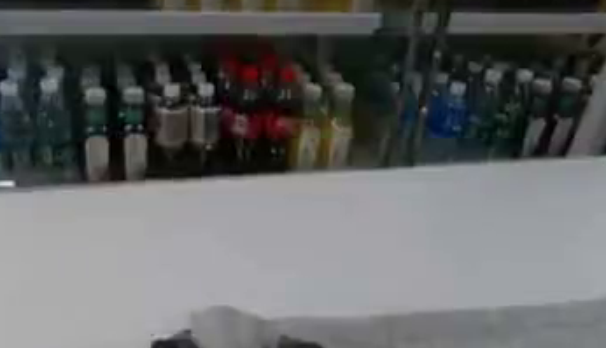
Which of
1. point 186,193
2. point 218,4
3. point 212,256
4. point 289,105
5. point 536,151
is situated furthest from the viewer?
point 536,151

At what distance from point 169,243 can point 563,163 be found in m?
0.302

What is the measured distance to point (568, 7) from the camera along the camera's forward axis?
133.3 cm

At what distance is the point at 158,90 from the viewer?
3.683ft

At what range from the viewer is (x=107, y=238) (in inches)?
11.28

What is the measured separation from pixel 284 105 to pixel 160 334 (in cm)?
97.1

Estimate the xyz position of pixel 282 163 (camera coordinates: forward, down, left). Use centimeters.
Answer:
(124.2, -2.1, 4.8)

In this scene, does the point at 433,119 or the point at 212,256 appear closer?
the point at 212,256

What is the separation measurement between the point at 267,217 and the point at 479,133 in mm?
1148

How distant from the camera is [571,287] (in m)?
0.312

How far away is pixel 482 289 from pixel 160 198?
17.8cm

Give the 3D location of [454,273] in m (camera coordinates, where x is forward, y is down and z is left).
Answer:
(0.306, 0.051, -0.075)

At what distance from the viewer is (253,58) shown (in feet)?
4.013

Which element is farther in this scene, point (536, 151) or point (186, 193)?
point (536, 151)

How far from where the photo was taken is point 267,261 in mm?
291

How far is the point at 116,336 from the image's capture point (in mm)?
227

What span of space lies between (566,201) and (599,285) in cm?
9.0

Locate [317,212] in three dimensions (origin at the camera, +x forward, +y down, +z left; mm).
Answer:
(341, 23, -7)

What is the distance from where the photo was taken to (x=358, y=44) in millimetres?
1251

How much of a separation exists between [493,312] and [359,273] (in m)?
0.062

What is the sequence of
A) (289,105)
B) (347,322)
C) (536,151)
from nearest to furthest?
(347,322) → (289,105) → (536,151)

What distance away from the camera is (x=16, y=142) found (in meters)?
1.005

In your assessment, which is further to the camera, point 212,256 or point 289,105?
point 289,105
